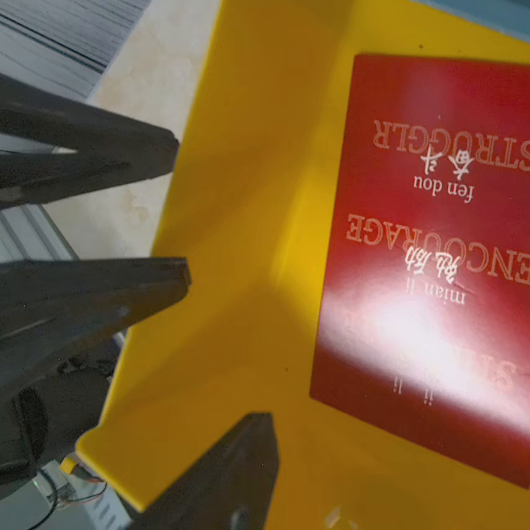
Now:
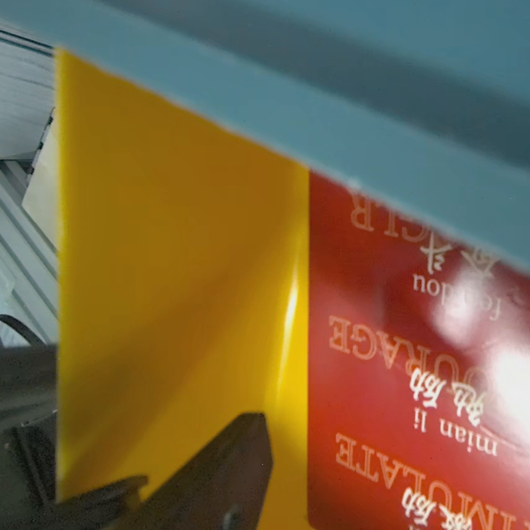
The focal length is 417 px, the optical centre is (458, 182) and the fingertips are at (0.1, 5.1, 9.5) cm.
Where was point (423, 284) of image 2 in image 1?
[421, 182]
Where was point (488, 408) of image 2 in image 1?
[460, 268]
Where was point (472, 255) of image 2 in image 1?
[455, 158]
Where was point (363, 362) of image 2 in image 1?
[371, 247]
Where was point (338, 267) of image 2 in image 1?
[359, 176]
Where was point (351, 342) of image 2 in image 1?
[364, 232]
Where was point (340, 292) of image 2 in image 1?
[359, 195]
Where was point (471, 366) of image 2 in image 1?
[450, 237]
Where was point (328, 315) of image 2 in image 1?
[348, 213]
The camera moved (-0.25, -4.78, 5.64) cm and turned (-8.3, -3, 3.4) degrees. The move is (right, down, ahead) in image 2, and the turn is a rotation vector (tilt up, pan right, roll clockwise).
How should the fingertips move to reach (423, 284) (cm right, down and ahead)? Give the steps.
In image 1: (421, 182)
Lens distortion: small
Corrected for the turn = (421, 182) rotated by (8.3, 3, -3.4) degrees = (441, 123)
Parallax in y = 123 − 284 = -161 px
Pixels from centre = 123 − 182 = -59 px
Depth = (focal length × move down − pixels from centre × move ahead) / parallax = (417 × (-4.78) − (-59) × 5.64) / (-161) = (-1993.26 − (-332.76)) / (-161) = -1660.5 / (-161) = 10.3 cm
Right of the camera ≈ -0.9 cm
Down from the camera ≈ 2.3 cm
Offset = (right, down, depth) − fingertips = (-0.9, 2.3, 10.3) − (0.1, 5.1, 9.5) = (-1.0, -2.8, 0.8) cm
Would closing now pinch that exact spot? no
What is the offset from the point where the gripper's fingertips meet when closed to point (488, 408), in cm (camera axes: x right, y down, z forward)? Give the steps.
In image 1: (460, 268)
Lens distortion: small
Corrected for the turn = (460, 268) rotated by (8.3, 3, -3.4) degrees = (485, 206)
Parallax in y = 206 − 408 = -202 px
Pixels from centre = 206 − 182 = 24 px
Depth = (focal length × move down − pixels from centre × move ahead) / parallax = (417 × (-4.78) − 24 × 5.64) / (-202) = (-1993.26 − 135.36) / (-202) = -2128.62 / (-202) = 10.5 cm
Right of the camera ≈ 0.8 cm
Down from the camera ≈ 5.3 cm
Offset = (right, down, depth) − fingertips = (0.8, 5.3, 10.5) − (0.1, 5.1, 9.5) = (0.7, 0.2, 1.0) cm
Would closing now pinch that exact spot? maybe
